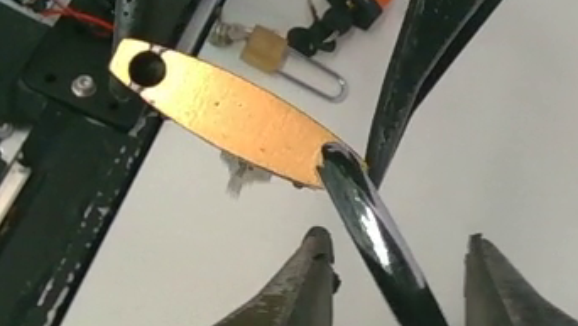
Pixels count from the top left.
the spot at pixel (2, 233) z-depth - 17.1 in.
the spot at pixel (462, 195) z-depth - 21.1 in.
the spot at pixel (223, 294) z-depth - 18.0 in.
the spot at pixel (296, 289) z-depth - 4.4 in.
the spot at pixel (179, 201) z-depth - 18.6 in.
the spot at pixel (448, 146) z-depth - 21.7 in.
